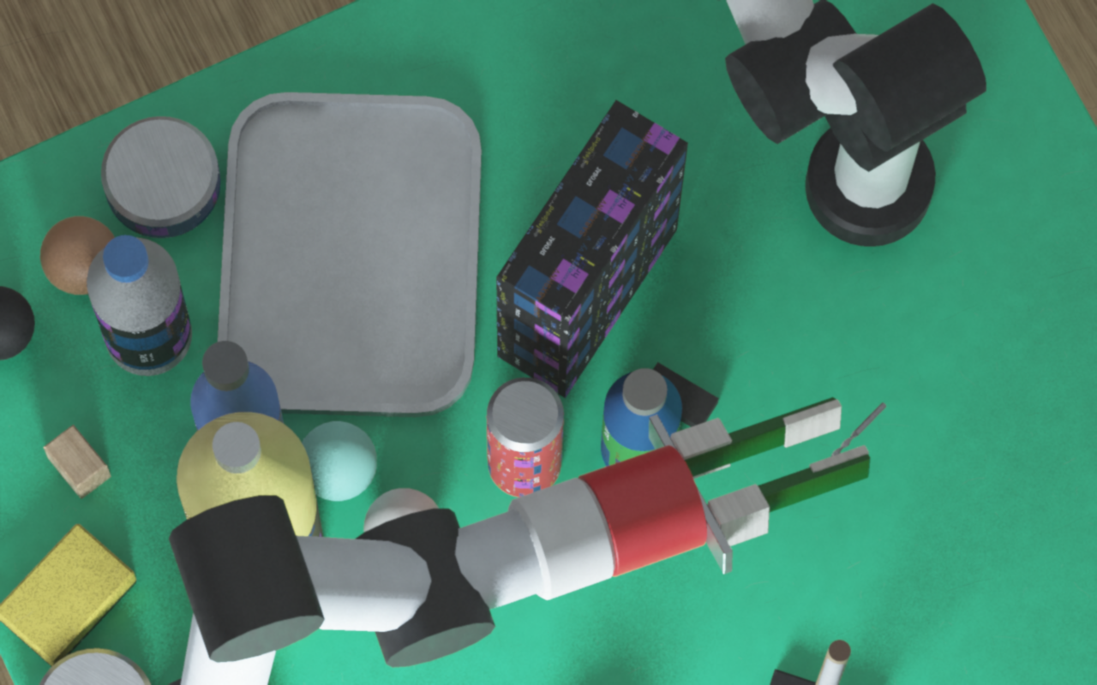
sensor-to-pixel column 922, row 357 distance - 9.4 feet
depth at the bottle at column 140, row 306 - 8.9 feet
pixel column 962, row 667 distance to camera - 9.2 feet
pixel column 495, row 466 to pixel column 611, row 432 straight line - 0.3 feet
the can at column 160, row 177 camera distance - 9.4 feet
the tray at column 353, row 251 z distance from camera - 9.4 feet
